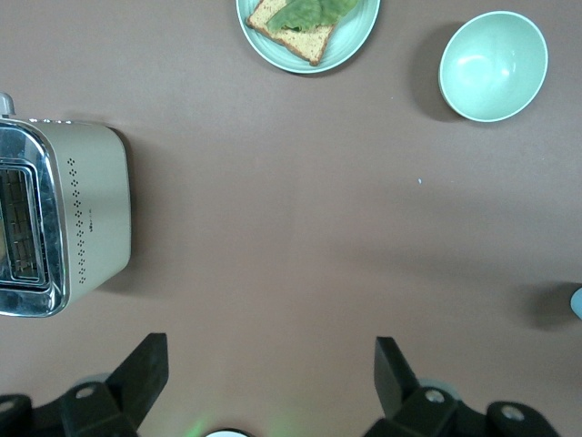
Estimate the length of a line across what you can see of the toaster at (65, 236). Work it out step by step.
Physical size ≈ 25.1 cm
Edge pixels: (65, 120), (65, 307)
Apparent size = 307 − 120 = 187 px
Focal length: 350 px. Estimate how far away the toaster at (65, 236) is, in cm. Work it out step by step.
Distance = focal length × physical size / apparent size = 350 × 25.1 / 187 = 47.0 cm
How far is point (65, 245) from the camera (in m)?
0.440
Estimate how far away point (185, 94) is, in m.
0.545
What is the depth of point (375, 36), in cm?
50.7
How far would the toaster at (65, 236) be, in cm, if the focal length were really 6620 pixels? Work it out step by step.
Distance = focal length × physical size / apparent size = 6620 × 25.1 / 187 = 888.6 cm
